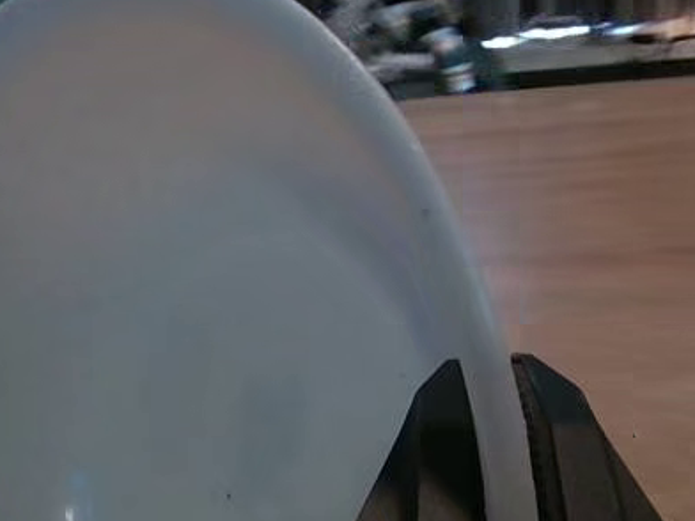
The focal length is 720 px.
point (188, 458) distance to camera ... 14.2 cm
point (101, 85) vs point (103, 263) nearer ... point (101, 85)
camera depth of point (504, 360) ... 7.4 cm
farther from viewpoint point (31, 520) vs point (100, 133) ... point (31, 520)
